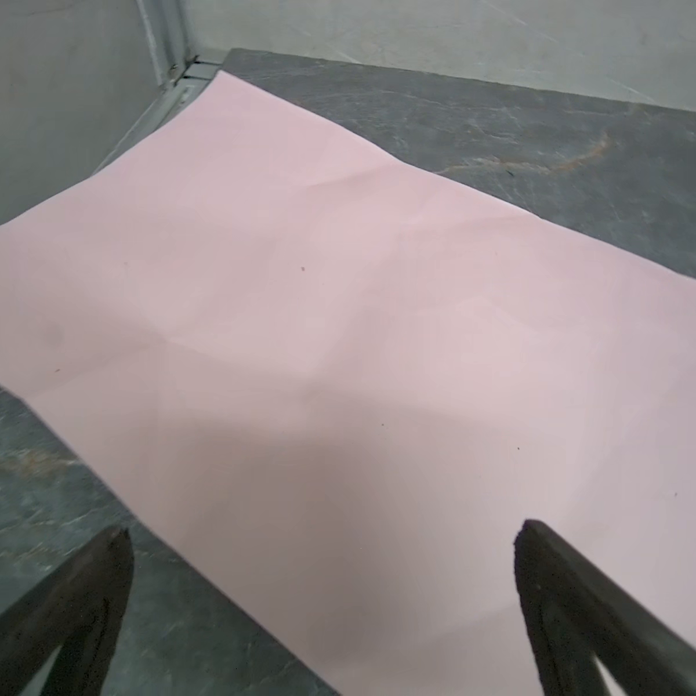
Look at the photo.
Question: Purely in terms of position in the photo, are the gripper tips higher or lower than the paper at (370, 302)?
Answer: lower

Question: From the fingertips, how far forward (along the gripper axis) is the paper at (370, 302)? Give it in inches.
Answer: 5.6

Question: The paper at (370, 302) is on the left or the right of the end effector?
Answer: right

